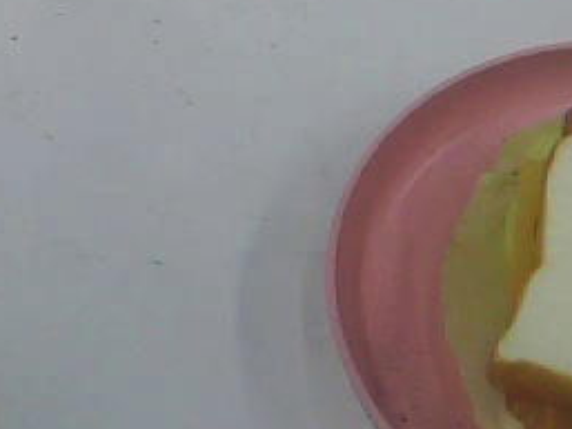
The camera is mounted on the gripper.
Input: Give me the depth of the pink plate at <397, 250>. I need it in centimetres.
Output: 41 cm
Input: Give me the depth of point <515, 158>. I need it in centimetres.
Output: 41 cm
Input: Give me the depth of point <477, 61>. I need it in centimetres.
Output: 47 cm
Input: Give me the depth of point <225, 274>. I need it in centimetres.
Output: 42 cm
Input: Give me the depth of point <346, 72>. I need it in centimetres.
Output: 47 cm
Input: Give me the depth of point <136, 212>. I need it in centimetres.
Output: 44 cm
